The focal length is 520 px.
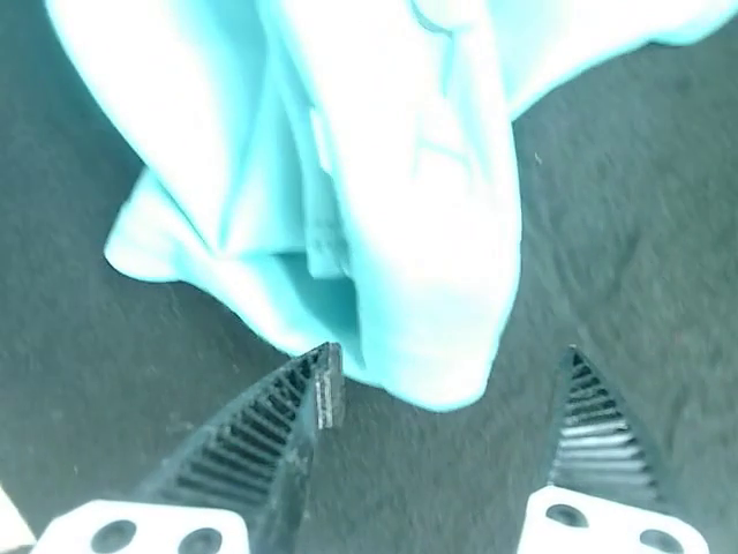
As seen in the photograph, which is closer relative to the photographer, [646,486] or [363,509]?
[646,486]

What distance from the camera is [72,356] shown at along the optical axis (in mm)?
196

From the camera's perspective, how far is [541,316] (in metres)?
0.188

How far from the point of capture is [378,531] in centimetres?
20.5

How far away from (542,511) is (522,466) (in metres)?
0.135

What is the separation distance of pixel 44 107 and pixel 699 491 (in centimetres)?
27.6

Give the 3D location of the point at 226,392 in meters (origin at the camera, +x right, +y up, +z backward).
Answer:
(-0.051, -0.046, -0.197)

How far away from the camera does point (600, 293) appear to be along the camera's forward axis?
18.5 centimetres

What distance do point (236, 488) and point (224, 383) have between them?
116 millimetres

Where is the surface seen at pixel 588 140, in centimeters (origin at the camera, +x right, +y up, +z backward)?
(7.5, 4.3, -17.6)

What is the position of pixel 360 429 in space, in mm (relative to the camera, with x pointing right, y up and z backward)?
(-1, -61, -199)

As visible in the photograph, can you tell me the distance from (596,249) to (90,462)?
0.669 feet

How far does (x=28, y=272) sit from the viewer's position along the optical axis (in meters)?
0.190

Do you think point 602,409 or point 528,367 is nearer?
point 602,409

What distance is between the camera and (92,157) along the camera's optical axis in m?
0.182

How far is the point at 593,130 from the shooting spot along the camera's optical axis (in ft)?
0.576

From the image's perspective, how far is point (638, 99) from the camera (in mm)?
173

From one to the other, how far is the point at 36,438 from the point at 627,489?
207 millimetres

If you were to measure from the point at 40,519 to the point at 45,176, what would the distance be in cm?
13.4

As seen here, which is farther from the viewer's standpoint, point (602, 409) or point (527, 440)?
point (527, 440)

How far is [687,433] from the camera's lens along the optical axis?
19.5 centimetres
